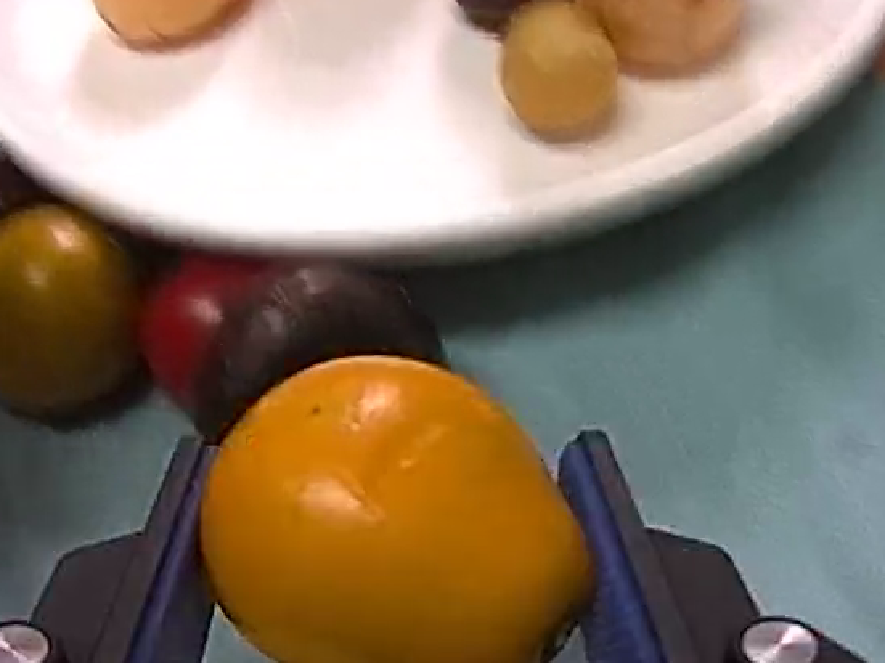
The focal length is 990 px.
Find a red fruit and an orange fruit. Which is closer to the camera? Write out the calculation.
Red fruit: pixel (185, 312), depth ~ 17.5 cm
Orange fruit: pixel (391, 536), depth ~ 9.2 cm
Depths: 9.2 < 17.5
Closer to the camera: orange fruit
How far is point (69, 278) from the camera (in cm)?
17.7
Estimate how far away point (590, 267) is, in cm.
19.9
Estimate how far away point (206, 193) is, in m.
0.219
